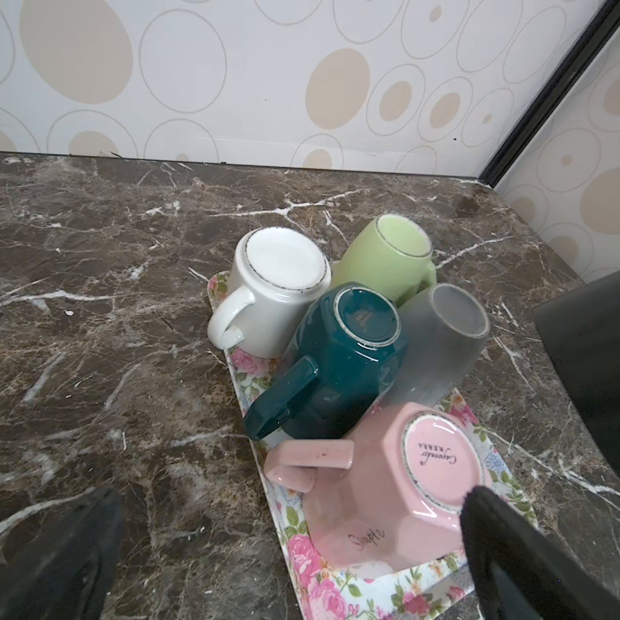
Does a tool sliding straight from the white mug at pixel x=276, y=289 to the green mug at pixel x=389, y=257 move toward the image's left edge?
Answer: No
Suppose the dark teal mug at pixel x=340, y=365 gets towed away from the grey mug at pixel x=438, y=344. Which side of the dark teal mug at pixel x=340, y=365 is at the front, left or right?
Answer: Left
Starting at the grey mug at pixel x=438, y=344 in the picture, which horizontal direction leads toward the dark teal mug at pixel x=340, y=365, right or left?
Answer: Left
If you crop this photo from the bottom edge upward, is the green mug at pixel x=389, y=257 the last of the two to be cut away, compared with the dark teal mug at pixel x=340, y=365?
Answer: Yes
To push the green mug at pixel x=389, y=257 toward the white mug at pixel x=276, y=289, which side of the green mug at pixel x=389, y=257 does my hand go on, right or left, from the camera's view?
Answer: Right
